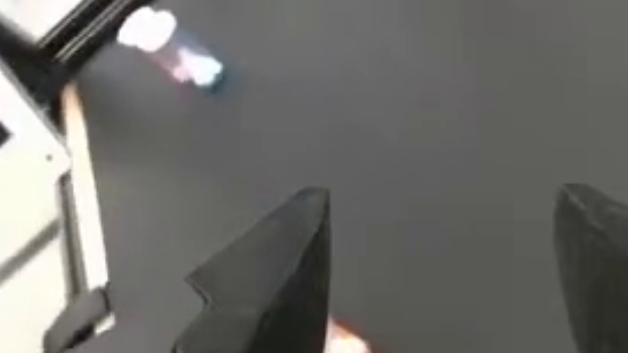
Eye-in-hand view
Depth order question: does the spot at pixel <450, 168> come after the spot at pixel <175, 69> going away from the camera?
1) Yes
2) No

2) No

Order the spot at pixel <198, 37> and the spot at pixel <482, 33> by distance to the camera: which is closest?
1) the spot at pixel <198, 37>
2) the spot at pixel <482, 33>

2) the spot at pixel <482, 33>

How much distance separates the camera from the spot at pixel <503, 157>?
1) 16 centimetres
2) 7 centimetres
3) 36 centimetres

3) 36 centimetres

